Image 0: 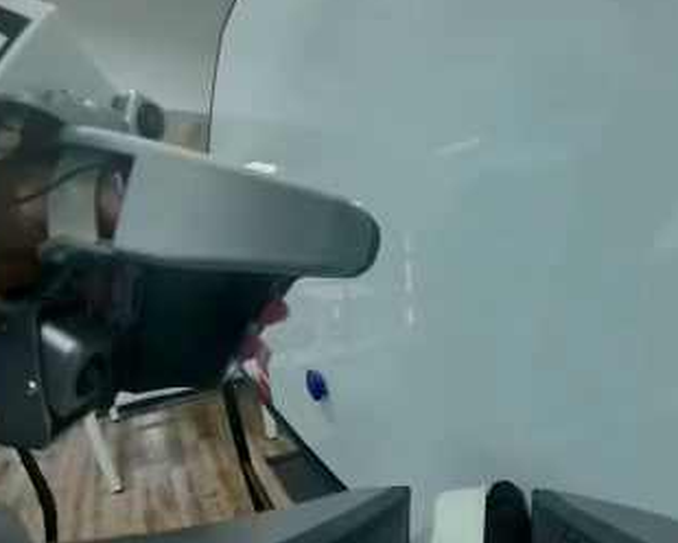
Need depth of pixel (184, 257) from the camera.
9.6 centimetres, roughly.
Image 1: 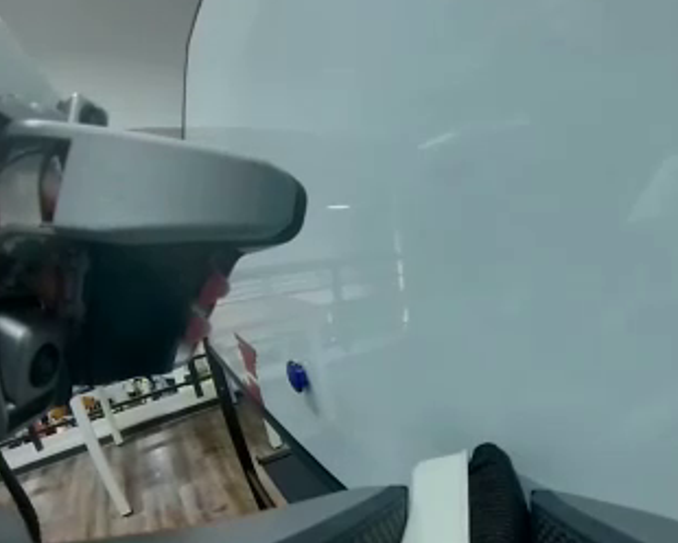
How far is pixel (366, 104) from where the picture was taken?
Maybe 18.2 centimetres.
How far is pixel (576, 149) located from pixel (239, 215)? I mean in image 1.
Just about 10.7 centimetres.
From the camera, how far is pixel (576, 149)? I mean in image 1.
8.2 centimetres or so.
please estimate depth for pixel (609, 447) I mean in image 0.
Estimated at 8.1 centimetres.
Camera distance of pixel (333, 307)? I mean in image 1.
Somewhere near 23.1 centimetres.
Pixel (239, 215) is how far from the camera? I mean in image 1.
11.4 centimetres, roughly.
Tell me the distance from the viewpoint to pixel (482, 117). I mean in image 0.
The depth is 14.3 centimetres.
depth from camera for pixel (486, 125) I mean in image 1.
Looks like 11.3 centimetres.
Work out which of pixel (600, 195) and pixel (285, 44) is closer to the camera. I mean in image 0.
Pixel (600, 195) is closer to the camera.
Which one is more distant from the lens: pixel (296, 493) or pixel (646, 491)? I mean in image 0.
I'd go with pixel (296, 493).
